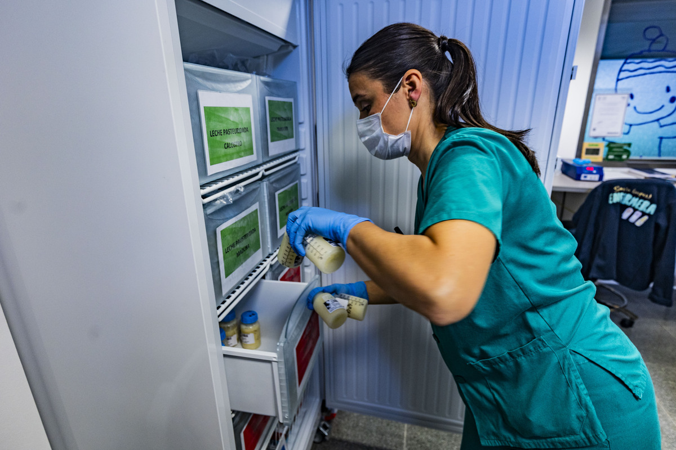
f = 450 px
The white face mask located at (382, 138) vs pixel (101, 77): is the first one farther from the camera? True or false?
true

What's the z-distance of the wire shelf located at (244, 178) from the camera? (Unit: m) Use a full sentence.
The wire shelf located at (244, 178) has a depth from the camera of 0.885 m.

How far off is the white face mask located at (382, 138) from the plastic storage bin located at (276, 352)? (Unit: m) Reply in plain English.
Straight-line distance, the plastic storage bin located at (276, 352) to the white face mask located at (382, 138): 0.445 m.

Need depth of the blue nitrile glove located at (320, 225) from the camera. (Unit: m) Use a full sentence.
Along the camera's viewing axis, the blue nitrile glove located at (320, 225) is 0.744 m out.

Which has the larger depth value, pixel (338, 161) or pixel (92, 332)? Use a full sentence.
Between pixel (338, 161) and pixel (92, 332), the one lying at greater depth is pixel (338, 161).

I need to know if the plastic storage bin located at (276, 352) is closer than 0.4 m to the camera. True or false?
false

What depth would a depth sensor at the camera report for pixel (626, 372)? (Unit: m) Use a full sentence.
Looking through the camera, pixel (626, 372) is about 0.763 m away.

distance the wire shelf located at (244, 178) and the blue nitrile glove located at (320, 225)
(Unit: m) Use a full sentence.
The Euclidean distance from the wire shelf located at (244, 178) to the blue nitrile glove located at (320, 225) measures 0.229 m.

